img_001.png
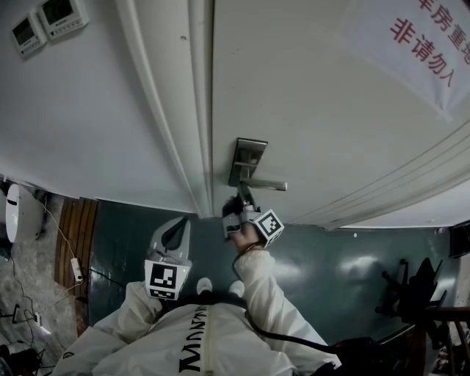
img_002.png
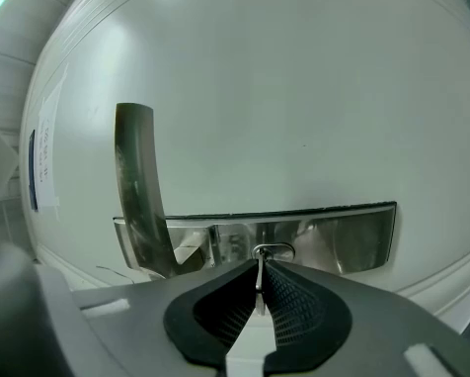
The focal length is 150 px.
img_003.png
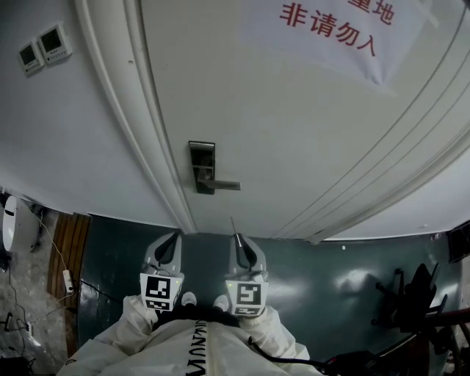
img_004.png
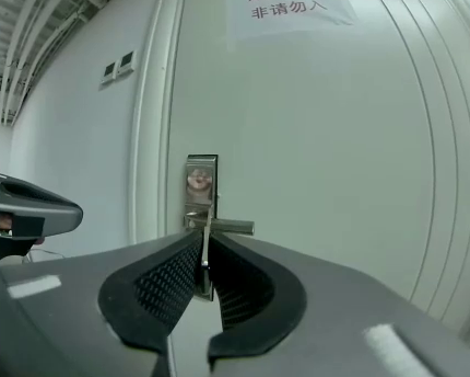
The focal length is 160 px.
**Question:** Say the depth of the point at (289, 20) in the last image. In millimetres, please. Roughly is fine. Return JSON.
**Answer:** {"result_mm": 238}

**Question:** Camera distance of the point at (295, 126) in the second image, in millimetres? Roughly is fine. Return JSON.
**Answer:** {"result_mm": 102}

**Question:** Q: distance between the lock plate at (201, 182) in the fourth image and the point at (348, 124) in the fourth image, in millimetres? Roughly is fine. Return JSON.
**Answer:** {"result_mm": 285}

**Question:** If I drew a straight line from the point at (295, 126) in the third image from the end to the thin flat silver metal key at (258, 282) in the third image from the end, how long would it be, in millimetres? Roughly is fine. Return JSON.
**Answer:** {"result_mm": 120}

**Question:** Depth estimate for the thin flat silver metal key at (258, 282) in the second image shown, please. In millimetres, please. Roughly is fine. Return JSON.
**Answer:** {"result_mm": 98}

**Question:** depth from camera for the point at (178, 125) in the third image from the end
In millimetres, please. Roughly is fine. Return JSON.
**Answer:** {"result_mm": 121}

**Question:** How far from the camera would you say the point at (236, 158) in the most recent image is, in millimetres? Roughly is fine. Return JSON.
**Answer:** {"result_mm": 303}

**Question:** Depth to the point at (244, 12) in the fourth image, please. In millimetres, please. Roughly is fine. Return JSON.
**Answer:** {"result_mm": 260}

